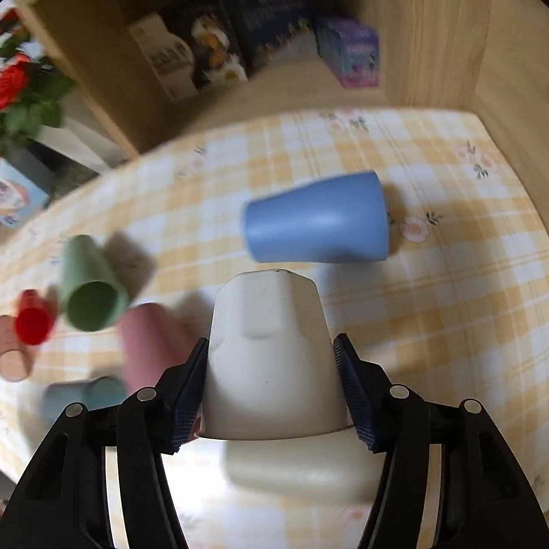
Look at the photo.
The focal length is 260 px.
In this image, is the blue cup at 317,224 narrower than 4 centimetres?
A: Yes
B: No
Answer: B
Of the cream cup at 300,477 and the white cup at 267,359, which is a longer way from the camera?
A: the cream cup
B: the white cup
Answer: A
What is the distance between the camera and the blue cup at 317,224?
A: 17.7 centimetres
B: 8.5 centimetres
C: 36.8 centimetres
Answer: A
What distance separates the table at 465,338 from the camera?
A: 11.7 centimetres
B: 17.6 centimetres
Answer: B
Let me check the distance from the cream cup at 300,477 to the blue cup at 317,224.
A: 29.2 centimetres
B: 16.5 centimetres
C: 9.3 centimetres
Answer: B
